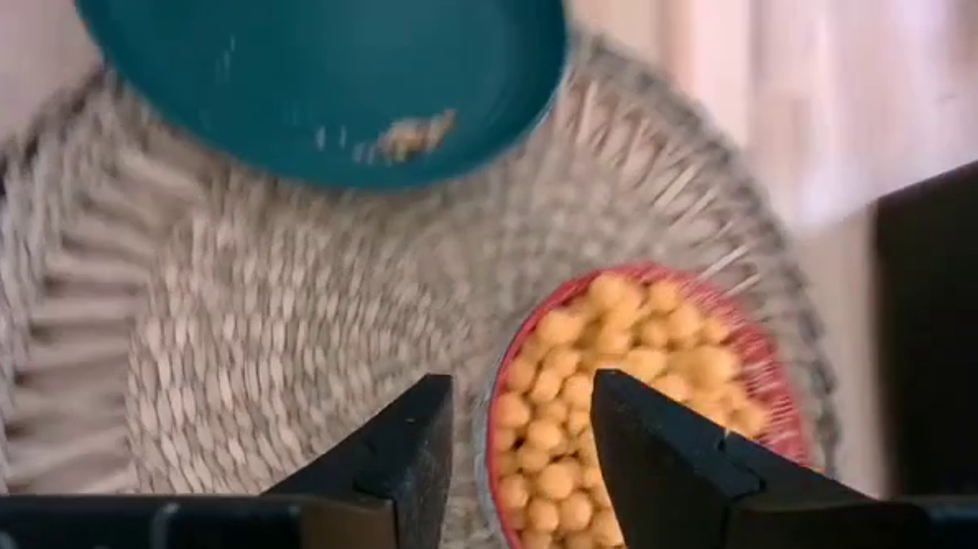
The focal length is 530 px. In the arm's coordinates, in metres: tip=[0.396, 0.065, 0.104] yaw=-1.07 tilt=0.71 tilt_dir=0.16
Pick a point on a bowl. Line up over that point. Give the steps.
Bowl: pixel (288, 74)
Going straight down, the gripper lands at: (430, 420)
Error right in the picture ≈ -0.068 m
Error up in the picture ≈ 0.143 m
Picture right, in the arm's axes = (cos(yaw), sin(yaw)) = (cos(-1.07), sin(-1.07)) = (0.480, -0.877)
Picture up, in the arm's axes = (-sin(yaw), cos(yaw)) = (0.877, 0.480)
Move = error right · picture right + error up · picture up = -0.068 · (0.480, -0.877) + 0.143 · (0.877, 0.480) = (0.093, 0.128) m
Target = tip + move = (0.396, 0.065) + (0.093, 0.128) = (0.489, 0.193) m
Length of the move = √(0.093² + 0.128²) = 0.158 m
Lined up to begin with (within 0.02 m)? 0.158 ≥ 0.02, so no
